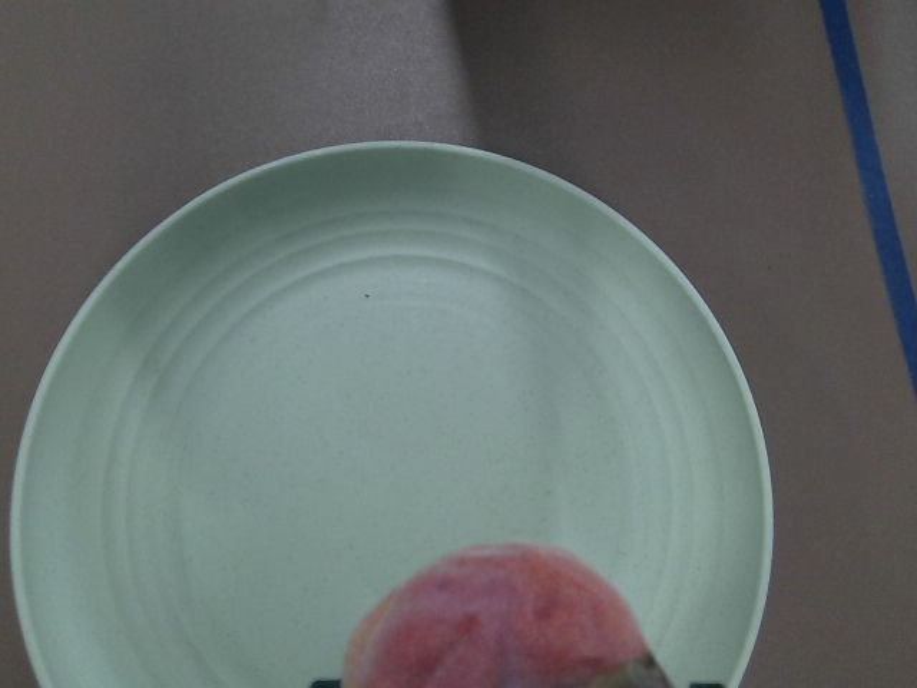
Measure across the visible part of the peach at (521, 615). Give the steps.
Physical size ≈ 8.5 cm
Edge pixels: (367, 615), (632, 615)
Apparent size = 632 - 367 = 265 px
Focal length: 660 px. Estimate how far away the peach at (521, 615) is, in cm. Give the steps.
Depth = focal length × physical size / apparent size = 660 × 8.5 / 265 = 21.2 cm
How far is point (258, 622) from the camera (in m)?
0.214
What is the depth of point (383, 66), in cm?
24.8
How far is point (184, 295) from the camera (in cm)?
21.5
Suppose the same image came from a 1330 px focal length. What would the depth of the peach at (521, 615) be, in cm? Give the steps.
Depth = focal length × physical size / apparent size = 1330 × 8.5 / 265 = 42.7 cm
